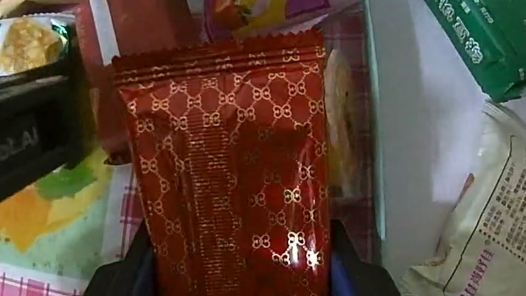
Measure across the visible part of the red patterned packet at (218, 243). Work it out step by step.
Real size ≈ 4.6 cm
Opposite edges: (153, 252), (329, 229)
Apparent size = √((329 − 153)² + (252 − 229)²) = 177 px
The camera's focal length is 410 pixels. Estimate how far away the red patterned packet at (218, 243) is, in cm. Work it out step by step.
Distance = focal length × real size ÷ apparent size = 410 × 4.6 ÷ 177 = 10.7 cm
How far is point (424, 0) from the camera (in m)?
0.160
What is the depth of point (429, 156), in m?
0.140
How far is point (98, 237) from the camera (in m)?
0.150
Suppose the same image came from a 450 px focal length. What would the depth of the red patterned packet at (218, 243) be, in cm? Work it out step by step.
Distance = focal length × real size ÷ apparent size = 450 × 4.6 ÷ 177 = 11.7 cm
